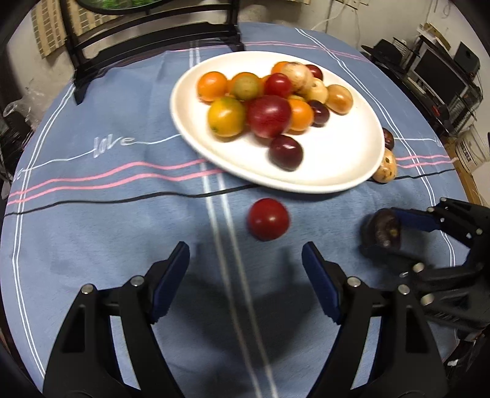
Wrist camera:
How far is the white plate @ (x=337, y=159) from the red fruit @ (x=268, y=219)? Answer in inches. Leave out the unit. 4.4
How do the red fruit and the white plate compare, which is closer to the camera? red fruit
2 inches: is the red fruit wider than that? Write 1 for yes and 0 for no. 0
